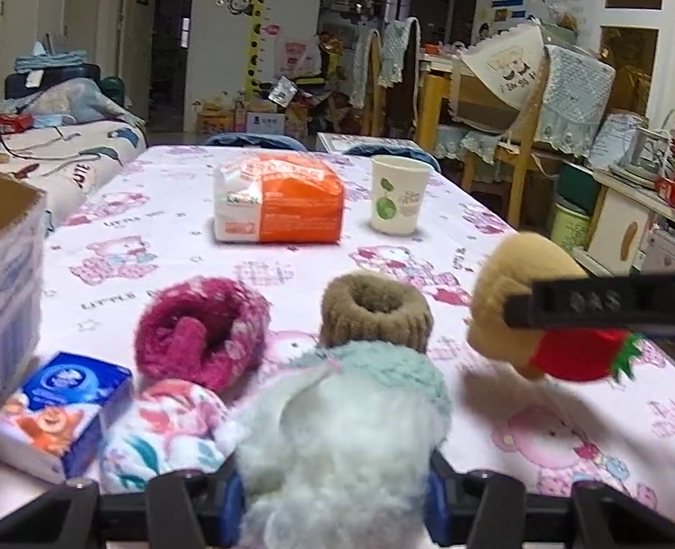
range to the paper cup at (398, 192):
0.522 metres
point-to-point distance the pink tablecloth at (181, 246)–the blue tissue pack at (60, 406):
0.267 metres
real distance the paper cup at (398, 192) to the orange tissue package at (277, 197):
0.137 metres
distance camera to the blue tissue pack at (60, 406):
0.196 metres
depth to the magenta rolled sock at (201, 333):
0.245 metres
